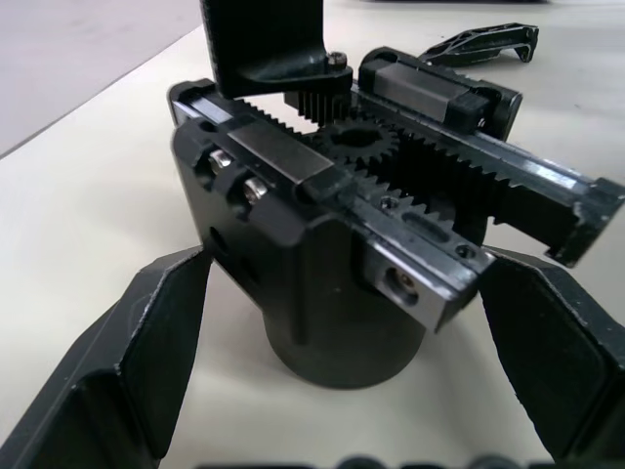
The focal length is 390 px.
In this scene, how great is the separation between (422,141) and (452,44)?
0.18m

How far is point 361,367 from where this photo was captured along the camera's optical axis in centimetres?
8.6

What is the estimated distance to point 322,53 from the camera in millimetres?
91

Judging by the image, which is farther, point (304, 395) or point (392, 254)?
point (304, 395)

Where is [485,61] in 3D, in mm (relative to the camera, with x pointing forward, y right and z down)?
(235, 107, -106)

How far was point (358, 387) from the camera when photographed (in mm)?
93

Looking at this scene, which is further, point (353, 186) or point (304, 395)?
point (304, 395)

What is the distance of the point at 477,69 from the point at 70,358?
0.826 feet

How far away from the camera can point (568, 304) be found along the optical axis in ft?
0.21

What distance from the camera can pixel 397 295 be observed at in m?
0.06

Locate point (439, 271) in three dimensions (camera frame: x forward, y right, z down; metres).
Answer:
(0.059, 0.019, 0.006)

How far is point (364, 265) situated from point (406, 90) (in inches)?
1.56

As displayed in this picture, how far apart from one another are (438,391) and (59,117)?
0.672ft

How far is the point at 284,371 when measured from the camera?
0.10m

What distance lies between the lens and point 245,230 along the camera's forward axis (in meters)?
0.07

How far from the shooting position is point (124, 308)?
6.5 cm

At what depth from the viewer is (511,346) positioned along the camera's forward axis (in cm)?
7.9

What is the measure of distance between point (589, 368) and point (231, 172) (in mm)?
67

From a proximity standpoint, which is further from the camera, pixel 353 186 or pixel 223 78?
pixel 223 78

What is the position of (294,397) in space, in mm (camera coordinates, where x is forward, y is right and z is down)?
(92, -4, 40)

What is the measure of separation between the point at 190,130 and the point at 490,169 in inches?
2.30
